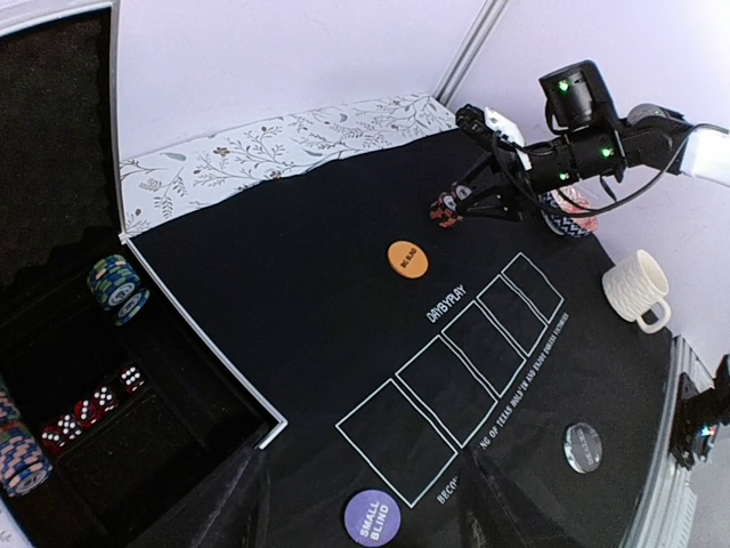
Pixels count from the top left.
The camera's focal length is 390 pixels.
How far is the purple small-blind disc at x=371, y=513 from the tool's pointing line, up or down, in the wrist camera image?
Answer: down by 198 mm
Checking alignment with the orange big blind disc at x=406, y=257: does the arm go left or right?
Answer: right
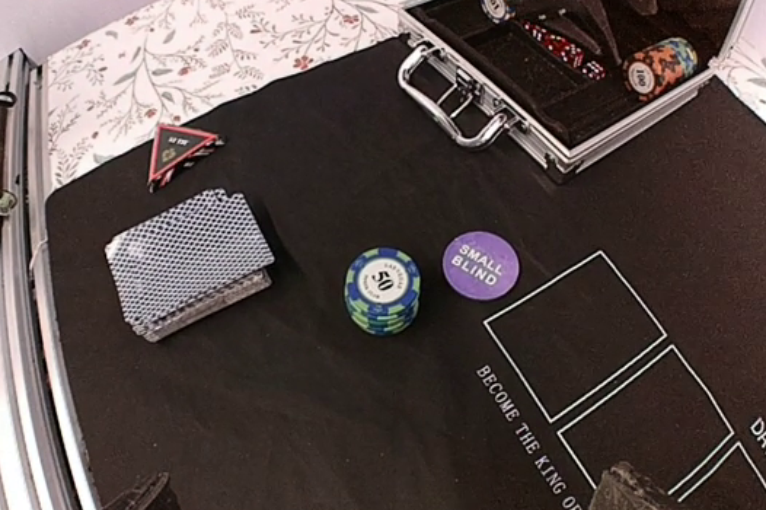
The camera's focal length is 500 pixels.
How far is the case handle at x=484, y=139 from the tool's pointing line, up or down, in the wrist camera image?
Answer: up by 14 mm
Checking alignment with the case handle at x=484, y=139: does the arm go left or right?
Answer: right
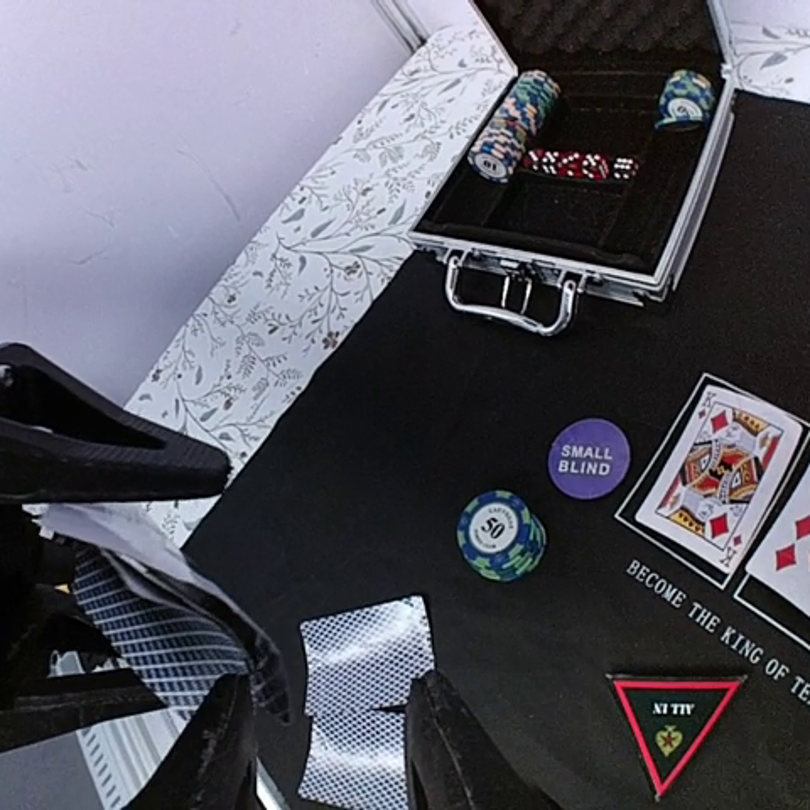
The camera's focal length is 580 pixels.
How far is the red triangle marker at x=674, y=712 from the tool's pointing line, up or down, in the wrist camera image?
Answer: down by 124 mm
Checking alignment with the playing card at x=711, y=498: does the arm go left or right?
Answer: right
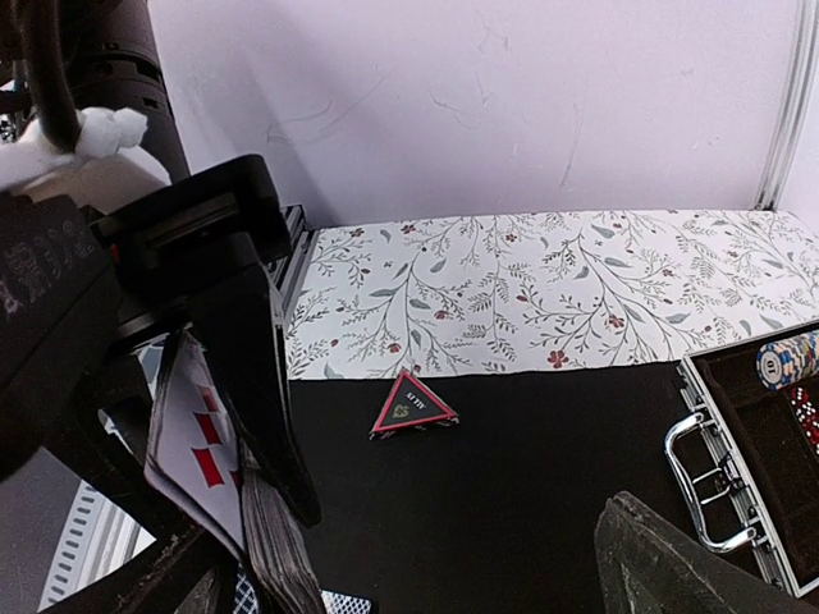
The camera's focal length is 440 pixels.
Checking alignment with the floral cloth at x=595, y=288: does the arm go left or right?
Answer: right
